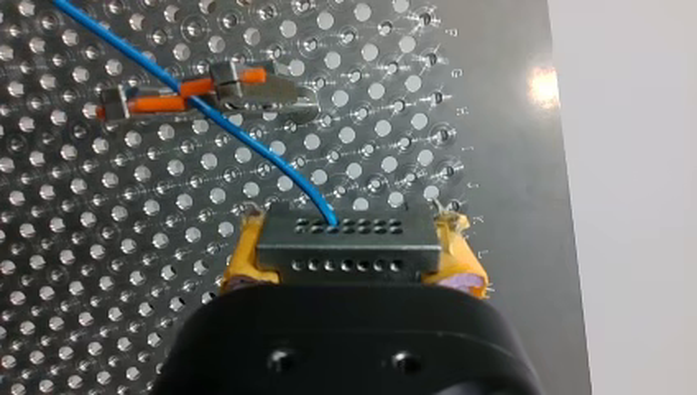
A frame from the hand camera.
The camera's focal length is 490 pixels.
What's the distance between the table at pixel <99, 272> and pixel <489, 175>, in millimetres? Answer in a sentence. The estimated distance from pixel <489, 175> to the table at pixel <99, 272> is 246 millimeters.
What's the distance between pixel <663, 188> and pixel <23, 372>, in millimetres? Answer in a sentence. The estimated distance from pixel <23, 372> to pixel <663, 188> is 424 millimeters.
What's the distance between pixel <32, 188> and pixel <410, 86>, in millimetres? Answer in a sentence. The estimated distance from pixel <410, 86> to pixel <32, 188> is 234 millimeters.
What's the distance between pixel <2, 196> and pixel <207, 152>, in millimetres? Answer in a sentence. The estimated distance from pixel <207, 152> to pixel <2, 196> is 130 millimeters.
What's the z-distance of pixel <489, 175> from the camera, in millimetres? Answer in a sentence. From where the picture was taken, pixel <489, 175> is about 299 millimeters away.
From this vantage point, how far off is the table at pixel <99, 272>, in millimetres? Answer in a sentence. The table at pixel <99, 272> lies at roughly 308 millimeters from the camera.
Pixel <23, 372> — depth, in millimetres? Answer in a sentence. From the look of it, pixel <23, 372> is 323 millimeters from the camera.
